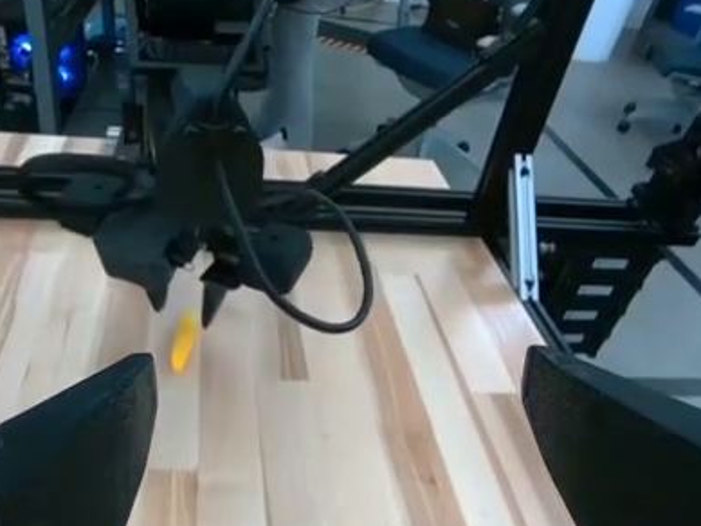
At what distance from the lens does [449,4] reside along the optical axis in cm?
240.3

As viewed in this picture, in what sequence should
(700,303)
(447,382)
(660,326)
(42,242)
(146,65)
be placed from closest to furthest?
1. (146,65)
2. (447,382)
3. (42,242)
4. (660,326)
5. (700,303)

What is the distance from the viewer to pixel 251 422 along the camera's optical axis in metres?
0.424

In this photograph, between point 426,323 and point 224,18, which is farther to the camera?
point 426,323

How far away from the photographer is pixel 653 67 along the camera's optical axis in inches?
184.64

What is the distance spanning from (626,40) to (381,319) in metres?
5.089

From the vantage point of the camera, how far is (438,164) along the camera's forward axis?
2.664 m

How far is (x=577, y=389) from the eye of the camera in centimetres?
9.3

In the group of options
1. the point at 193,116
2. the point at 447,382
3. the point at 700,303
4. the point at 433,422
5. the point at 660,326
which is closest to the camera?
the point at 193,116

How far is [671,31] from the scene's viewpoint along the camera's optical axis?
446.8 centimetres

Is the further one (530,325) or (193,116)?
(530,325)

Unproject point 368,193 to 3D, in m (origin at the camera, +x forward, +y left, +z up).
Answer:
(0.693, -0.019, 0.081)

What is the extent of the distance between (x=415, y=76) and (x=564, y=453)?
2311 mm

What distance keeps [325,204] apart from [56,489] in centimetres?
58.0

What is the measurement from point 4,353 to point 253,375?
19.5 centimetres

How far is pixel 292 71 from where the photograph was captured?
194.9 cm

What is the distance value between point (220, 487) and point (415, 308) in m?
0.264

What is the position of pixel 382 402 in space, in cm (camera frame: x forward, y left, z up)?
(46.6, -2.4, -11.1)

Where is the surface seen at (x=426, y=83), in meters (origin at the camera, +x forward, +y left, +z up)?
(2.254, -0.277, 0.675)

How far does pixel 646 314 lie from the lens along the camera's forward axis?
2.178 metres

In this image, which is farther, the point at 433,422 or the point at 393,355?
the point at 393,355

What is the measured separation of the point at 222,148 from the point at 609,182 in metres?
2.939

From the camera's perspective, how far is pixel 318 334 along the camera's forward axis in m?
0.514
